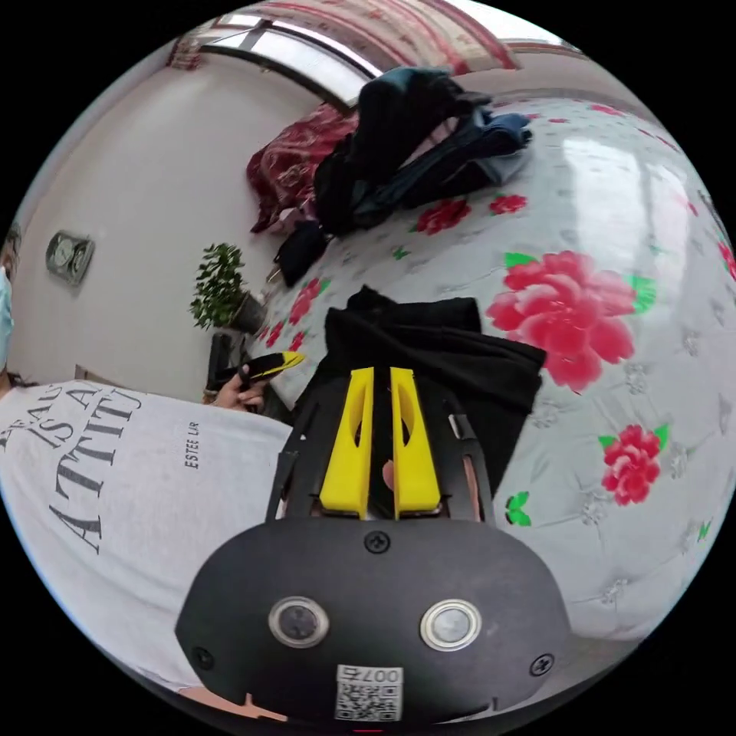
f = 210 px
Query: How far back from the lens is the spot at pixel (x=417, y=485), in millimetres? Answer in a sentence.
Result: The distance from the camera to the spot at pixel (x=417, y=485) is 63 mm.
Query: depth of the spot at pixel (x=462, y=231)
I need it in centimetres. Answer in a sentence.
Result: The estimated depth of the spot at pixel (x=462, y=231) from the camera is 38 cm.
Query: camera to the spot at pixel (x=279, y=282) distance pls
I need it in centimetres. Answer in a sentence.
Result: Seen from the camera, the spot at pixel (x=279, y=282) lies at a depth of 127 cm.
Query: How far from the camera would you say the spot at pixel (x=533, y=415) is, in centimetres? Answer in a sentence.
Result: From where the picture was taken, the spot at pixel (x=533, y=415) is about 21 cm away.
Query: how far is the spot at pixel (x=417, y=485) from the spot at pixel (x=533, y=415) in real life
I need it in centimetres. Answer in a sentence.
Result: The 3D distance between the spot at pixel (x=533, y=415) and the spot at pixel (x=417, y=485) comes to 23 cm.
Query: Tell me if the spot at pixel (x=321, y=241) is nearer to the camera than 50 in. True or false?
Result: True.
